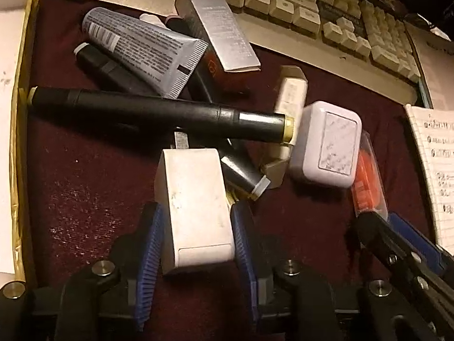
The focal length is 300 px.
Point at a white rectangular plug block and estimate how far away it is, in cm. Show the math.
Location: (193, 203)
Endpoints: (165, 212), (229, 206)
Size in the image = √((229 - 165)² + (212 - 206)²) = 64 px
True size ≈ 2.5 cm
Distance = focal length · true size / size in the image = 300 · 2.5 / 64 = 11.7 cm
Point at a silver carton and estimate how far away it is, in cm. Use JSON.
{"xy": [218, 27], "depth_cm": 19.3}
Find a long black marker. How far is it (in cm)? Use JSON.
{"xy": [152, 108], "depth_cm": 14.6}
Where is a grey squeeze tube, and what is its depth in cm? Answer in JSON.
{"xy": [142, 47], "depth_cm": 16.7}
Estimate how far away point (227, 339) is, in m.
0.122
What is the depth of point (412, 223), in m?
0.183
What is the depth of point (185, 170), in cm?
11.9
